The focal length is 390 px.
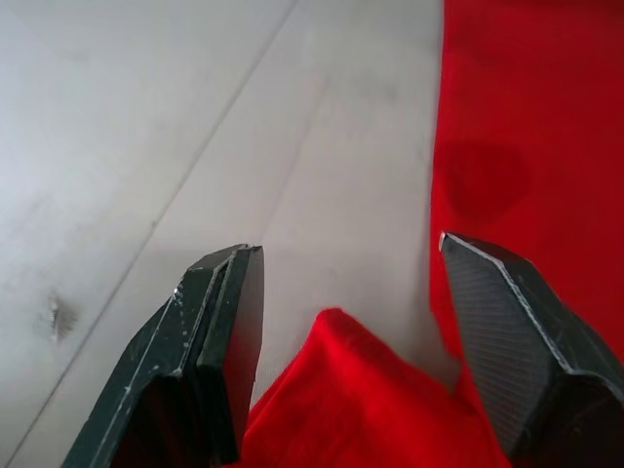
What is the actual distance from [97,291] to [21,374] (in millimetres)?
30

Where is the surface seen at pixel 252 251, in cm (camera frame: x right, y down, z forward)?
(-1.3, 0.4, 8.4)

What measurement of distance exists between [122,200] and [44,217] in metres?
0.028

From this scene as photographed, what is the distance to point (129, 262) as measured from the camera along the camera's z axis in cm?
13.0

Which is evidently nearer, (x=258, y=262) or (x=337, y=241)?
(x=258, y=262)

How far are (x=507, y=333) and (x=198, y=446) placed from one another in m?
0.055

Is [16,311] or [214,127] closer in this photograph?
[16,311]

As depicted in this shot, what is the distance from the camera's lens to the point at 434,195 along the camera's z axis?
157 mm

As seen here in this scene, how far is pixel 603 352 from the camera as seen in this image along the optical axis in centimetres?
5.7

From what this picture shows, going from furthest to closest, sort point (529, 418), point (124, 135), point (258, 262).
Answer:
point (124, 135) → point (258, 262) → point (529, 418)

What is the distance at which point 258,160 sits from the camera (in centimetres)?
15.5

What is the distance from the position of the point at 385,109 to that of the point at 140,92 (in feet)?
0.369

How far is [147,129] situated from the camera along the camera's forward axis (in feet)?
0.535

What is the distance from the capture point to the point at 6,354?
0.113 meters

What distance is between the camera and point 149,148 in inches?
6.19

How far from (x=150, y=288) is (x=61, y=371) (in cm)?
3.4

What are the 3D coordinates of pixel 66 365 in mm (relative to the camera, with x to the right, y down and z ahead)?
(-73, 39, 112)

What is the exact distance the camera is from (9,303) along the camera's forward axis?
12.1 cm

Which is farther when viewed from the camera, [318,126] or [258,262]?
[318,126]

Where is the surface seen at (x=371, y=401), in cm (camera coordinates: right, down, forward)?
(1.6, 4.6, 10.4)

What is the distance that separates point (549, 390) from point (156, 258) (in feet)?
0.382

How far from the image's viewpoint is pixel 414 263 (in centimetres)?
13.2

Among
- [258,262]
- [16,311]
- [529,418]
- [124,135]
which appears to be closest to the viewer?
[529,418]
